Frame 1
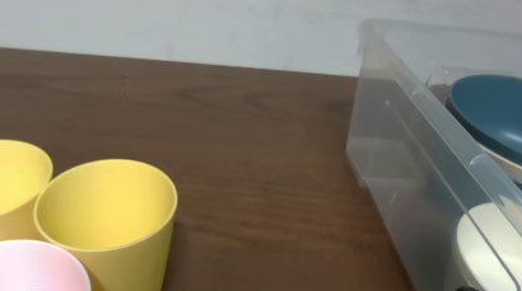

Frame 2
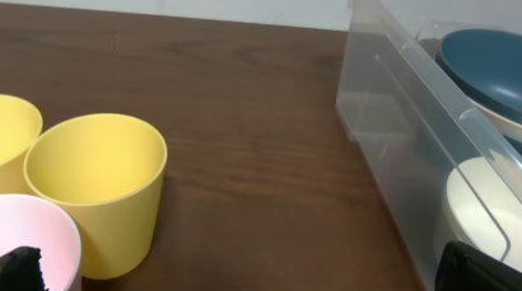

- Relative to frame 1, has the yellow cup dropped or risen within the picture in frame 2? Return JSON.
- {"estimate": "risen"}
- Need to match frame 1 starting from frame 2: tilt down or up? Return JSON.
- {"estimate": "up"}
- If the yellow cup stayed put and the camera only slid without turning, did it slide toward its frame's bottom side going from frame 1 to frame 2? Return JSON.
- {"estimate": "yes"}
